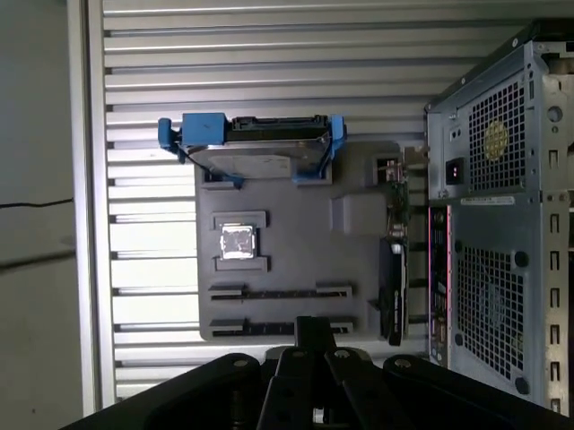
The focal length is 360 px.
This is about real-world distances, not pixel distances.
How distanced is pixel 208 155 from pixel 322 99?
180 millimetres

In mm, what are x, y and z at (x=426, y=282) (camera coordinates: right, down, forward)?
(149, 68, 379)

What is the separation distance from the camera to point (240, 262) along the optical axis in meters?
0.36

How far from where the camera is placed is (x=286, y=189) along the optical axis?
368 mm

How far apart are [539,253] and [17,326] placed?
1487mm

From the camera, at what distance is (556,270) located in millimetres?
207

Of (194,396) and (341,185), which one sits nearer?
(194,396)

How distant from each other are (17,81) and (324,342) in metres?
1.47

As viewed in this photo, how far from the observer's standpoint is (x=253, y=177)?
1.166 feet

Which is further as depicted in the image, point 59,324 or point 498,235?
point 59,324

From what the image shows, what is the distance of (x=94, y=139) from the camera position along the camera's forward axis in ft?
1.23

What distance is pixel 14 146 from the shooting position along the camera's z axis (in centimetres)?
116.5

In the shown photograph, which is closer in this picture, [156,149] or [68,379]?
[156,149]

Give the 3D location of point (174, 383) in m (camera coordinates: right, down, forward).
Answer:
(-0.030, 0.044, 0.094)

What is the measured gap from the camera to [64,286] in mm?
1183

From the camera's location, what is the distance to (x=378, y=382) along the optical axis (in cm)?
9.2

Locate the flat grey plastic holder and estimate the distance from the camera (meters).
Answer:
(282, 261), 0.370 meters

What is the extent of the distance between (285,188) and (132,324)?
22.1cm
